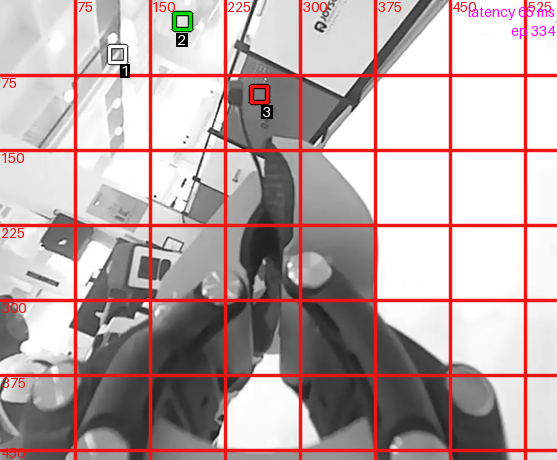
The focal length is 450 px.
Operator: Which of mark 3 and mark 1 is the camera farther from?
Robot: mark 1
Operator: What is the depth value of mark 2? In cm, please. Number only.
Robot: 808
